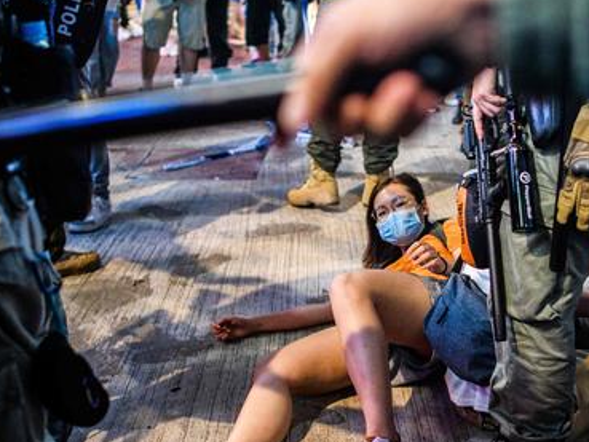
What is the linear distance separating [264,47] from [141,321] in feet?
15.7

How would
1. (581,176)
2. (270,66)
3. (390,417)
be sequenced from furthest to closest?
(390,417) → (581,176) → (270,66)

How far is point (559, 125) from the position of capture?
6.44 feet

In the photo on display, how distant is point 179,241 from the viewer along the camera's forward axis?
4396mm

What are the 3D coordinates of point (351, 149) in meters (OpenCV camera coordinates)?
(0.44, -0.55, 6.17)

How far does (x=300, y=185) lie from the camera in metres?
5.31

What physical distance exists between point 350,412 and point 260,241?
1.74 meters

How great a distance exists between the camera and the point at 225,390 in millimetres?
2909

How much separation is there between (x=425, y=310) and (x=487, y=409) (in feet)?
1.43

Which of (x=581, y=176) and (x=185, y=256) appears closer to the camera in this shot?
(x=581, y=176)

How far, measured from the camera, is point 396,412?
8.93 feet

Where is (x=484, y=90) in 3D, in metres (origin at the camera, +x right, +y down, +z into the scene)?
(0.50, -0.35, 2.11)

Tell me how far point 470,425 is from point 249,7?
18.7ft

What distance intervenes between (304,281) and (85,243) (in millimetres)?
1341

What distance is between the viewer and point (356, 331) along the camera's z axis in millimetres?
2489

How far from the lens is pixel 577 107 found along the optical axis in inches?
77.7

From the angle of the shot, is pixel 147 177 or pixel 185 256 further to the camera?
pixel 147 177

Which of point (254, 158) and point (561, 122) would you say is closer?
point (561, 122)

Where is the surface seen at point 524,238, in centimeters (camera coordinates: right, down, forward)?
(59, 5, 204)

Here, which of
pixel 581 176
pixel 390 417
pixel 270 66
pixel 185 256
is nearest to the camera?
pixel 270 66

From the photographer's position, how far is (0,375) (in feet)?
4.64

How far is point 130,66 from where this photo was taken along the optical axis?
32.0 ft

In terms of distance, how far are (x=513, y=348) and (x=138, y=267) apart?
2.39 metres
